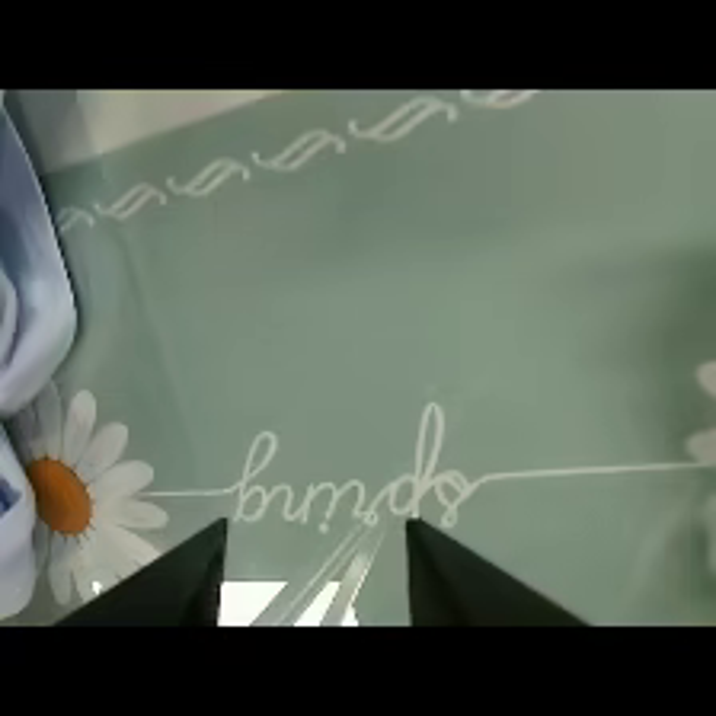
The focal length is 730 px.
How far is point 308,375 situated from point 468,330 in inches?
2.36

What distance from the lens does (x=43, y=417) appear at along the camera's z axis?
13.02 inches

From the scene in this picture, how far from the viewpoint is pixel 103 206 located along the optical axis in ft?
0.91

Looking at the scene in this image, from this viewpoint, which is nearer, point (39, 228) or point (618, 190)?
point (618, 190)

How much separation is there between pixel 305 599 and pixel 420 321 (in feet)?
0.43

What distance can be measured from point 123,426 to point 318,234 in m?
0.13

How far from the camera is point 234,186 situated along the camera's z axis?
0.24 m

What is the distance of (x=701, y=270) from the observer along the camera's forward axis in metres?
0.19

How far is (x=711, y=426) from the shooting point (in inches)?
8.13

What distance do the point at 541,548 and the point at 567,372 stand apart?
6.3cm

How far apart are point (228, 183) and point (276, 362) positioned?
6.3 cm

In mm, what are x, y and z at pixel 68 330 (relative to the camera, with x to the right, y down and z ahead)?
(-97, -27, 293)

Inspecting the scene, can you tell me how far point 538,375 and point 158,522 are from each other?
18.0 centimetres

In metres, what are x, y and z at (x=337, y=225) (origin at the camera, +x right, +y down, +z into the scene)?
(0.008, -0.055, 0.233)

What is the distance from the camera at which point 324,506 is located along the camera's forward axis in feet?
0.91

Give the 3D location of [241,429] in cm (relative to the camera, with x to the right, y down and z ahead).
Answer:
(-2.7, 1.2, 28.1)

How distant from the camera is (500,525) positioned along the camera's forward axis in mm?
247

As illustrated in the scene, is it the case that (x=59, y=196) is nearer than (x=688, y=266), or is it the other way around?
(x=688, y=266)

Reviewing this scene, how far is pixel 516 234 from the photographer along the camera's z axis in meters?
0.21

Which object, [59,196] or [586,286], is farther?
[59,196]

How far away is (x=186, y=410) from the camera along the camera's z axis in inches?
11.43
